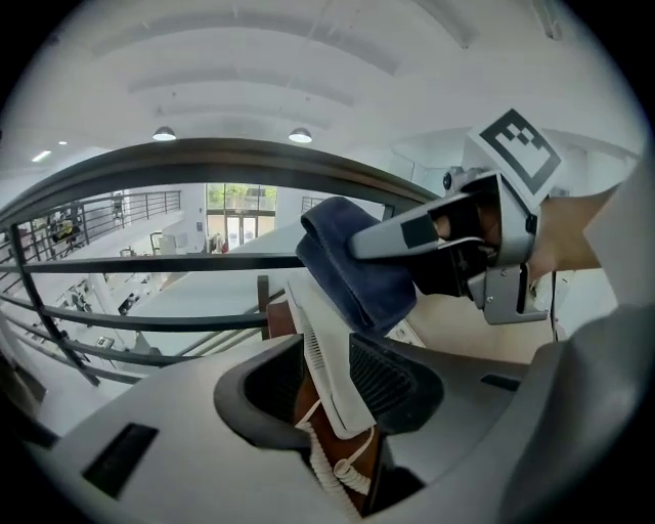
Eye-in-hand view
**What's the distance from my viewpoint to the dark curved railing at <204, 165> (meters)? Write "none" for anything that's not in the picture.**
0.179

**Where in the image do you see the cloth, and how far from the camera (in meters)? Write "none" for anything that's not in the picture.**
<352, 260>, 0.138 m

